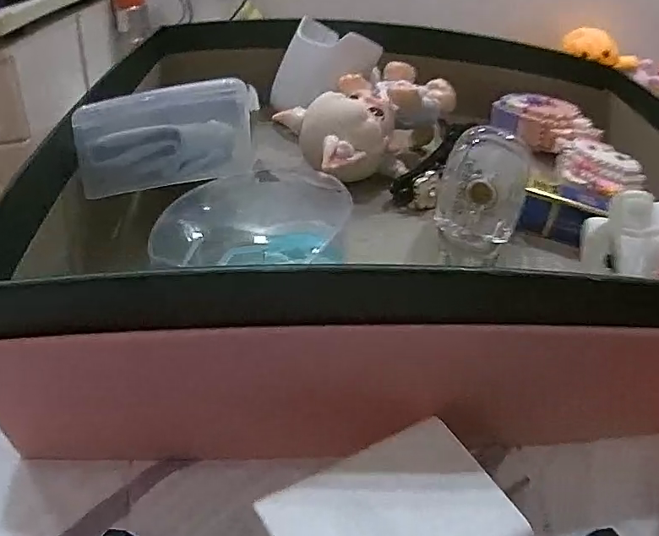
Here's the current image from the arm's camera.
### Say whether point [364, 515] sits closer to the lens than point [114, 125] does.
Yes.

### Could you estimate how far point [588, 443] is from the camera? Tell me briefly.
Somewhere near 5.2 inches.

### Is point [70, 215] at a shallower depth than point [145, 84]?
Yes.

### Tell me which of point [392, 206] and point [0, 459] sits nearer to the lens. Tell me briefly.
Point [0, 459], it seems.

